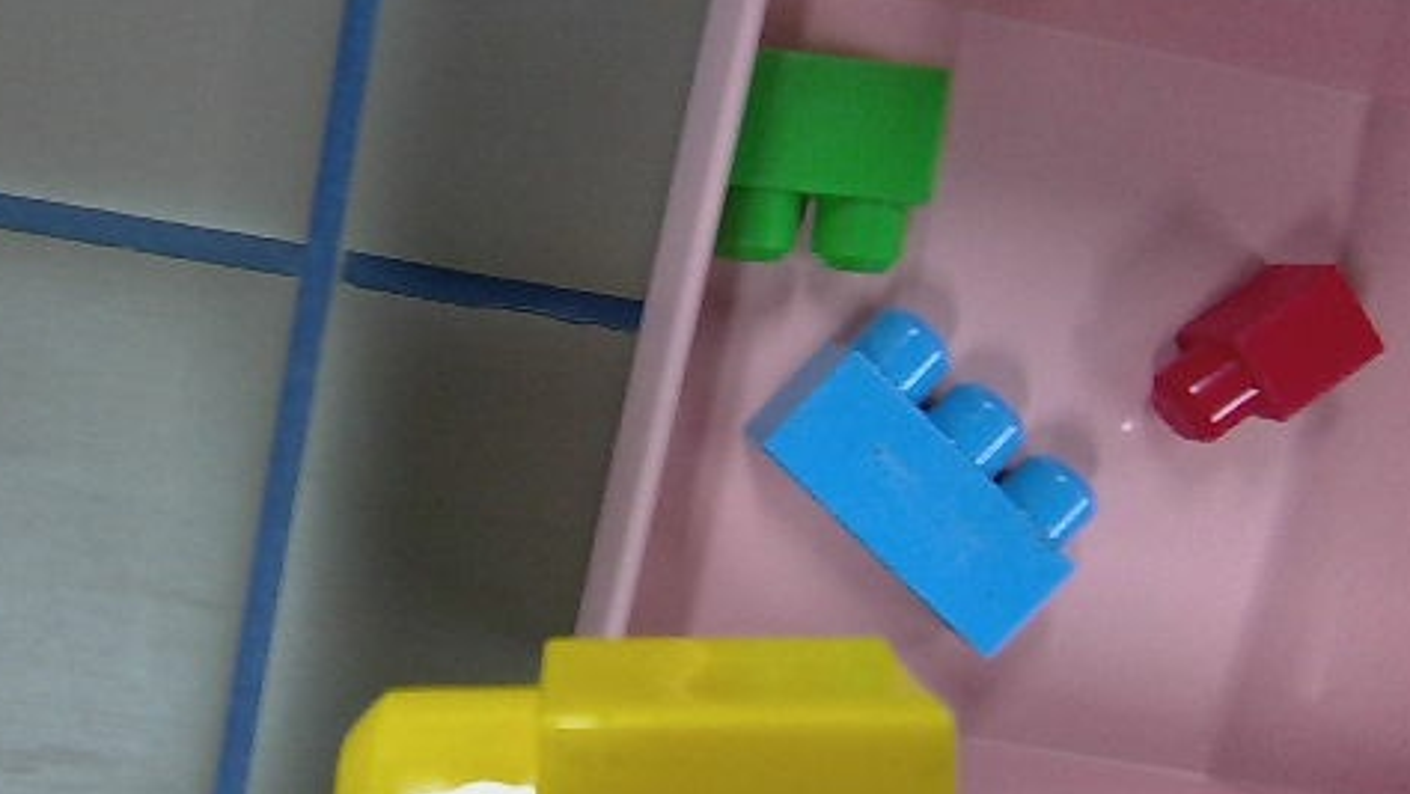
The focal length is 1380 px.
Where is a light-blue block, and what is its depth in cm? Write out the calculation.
Position in the image: (899, 465)
Edges: (815, 358), (1053, 591)
Size in pixels = sqrt((1053 - 815)^2 + (591 - 358)^2) = 333 px
True size ≈ 9.7 cm
Distance = focal length * true size / size in pixels = 1380 * 9.7 / 333 = 40.2 cm
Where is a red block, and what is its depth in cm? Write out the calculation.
Position in the image: (1289, 331)
Edges: (1221, 303), (1299, 411)
Size in pixels = sqrt((1299 - 1221)^2 + (411 - 303)^2) = 133 px
True size ≈ 4.0 cm
Distance = focal length * true size / size in pixels = 1380 * 4.0 / 133 = 41.5 cm
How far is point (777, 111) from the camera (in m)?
0.381
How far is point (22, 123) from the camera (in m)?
0.401
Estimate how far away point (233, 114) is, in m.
0.405
